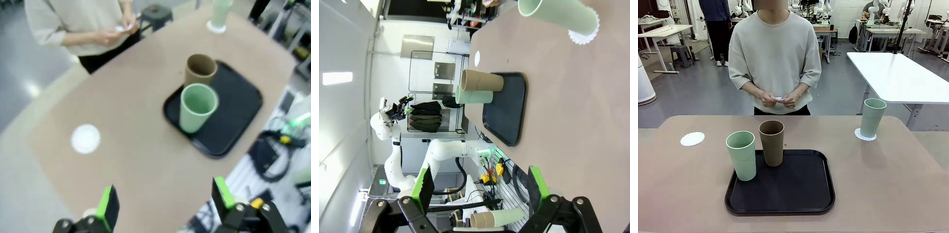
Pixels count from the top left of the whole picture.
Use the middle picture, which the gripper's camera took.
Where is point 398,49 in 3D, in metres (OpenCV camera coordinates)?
(-1.897, -1.796, 3.798)

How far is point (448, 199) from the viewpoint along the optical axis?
131.80 inches

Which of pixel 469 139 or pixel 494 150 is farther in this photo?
pixel 469 139

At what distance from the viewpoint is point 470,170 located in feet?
13.421

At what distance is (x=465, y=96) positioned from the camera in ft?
2.420

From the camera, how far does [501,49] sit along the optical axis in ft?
2.334

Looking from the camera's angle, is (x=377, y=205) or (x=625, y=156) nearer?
(x=377, y=205)

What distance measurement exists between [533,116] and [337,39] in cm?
297.1

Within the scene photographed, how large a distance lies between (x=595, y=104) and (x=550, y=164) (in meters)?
0.202

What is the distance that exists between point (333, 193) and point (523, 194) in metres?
2.779

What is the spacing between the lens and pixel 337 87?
2198 millimetres

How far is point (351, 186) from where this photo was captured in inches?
104.64

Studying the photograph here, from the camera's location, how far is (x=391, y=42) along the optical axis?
3696mm

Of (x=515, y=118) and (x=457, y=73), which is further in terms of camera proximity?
(x=457, y=73)

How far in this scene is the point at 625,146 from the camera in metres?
0.227

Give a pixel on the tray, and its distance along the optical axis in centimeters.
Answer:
(505, 110), 67.4 centimeters

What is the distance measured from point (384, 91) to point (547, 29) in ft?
14.299

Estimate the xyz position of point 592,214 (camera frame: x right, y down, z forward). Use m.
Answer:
(0.069, 0.054, 0.077)
